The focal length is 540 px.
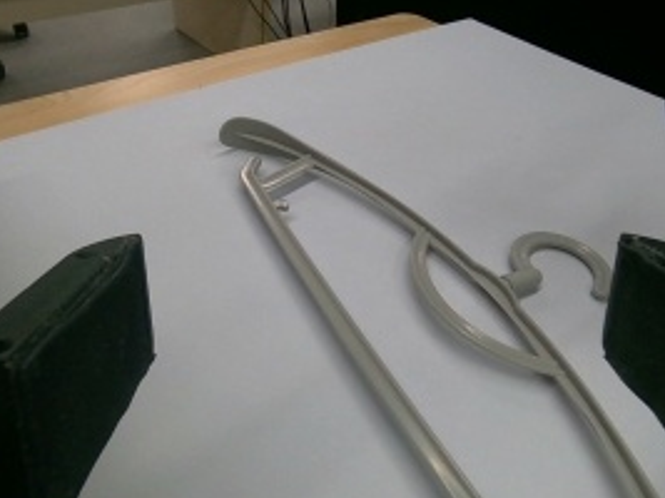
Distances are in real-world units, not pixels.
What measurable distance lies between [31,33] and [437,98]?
196.7cm

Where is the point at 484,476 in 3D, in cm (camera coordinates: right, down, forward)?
(6.6, 9.9, 23.9)

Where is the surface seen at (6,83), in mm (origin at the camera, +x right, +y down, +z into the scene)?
(-1019, -517, 1639)

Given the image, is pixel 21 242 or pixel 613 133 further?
pixel 613 133

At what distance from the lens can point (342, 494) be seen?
228mm

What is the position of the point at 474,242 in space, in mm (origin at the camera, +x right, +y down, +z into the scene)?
(93, -4, 356)

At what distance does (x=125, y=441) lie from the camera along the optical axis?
23.5 centimetres

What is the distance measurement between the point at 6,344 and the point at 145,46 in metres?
2.108

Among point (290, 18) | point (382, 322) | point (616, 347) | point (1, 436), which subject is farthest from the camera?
point (290, 18)

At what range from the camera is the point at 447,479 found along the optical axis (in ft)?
0.768

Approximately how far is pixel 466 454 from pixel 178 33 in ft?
6.912

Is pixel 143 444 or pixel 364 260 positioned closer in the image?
pixel 143 444

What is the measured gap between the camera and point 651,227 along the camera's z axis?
386 mm

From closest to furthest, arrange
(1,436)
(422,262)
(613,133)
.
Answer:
(1,436) → (422,262) → (613,133)

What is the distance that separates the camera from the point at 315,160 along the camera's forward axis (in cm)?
39.4

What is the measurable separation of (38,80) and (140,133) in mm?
1536

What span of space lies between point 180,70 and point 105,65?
144.5 cm

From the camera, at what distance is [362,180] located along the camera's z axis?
377 mm

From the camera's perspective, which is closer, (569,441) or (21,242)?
(569,441)

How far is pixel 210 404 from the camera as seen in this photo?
0.252 metres

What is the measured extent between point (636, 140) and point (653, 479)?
0.333 m

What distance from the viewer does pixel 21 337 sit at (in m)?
0.063

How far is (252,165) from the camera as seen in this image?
1.247 ft
